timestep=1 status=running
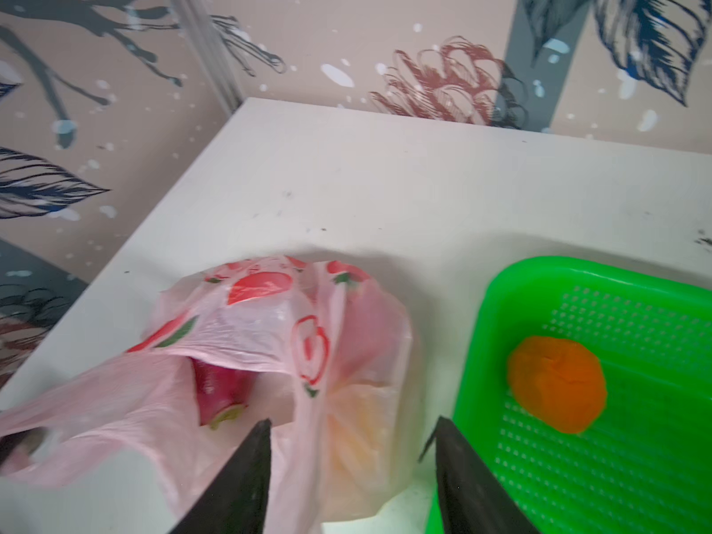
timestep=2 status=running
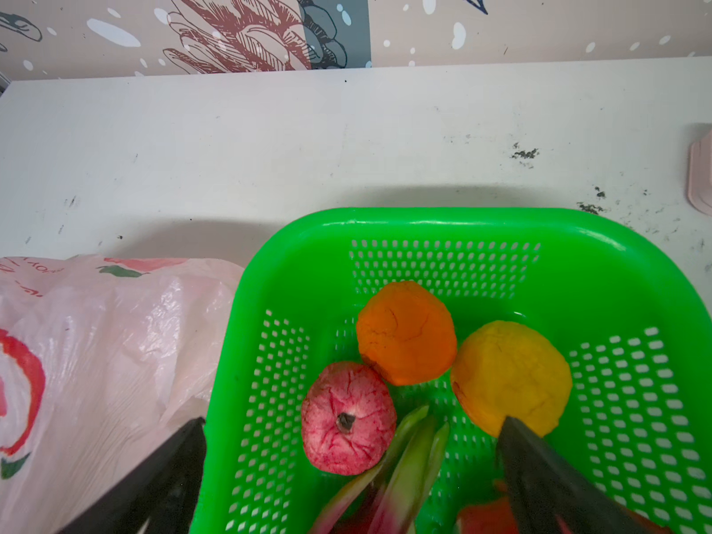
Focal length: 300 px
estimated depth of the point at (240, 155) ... 37cm.
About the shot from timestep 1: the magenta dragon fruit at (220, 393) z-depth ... 29cm.
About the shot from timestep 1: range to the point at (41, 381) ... 40cm.
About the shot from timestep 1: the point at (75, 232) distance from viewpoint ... 50cm.
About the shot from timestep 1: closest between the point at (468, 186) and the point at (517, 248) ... The point at (517, 248).
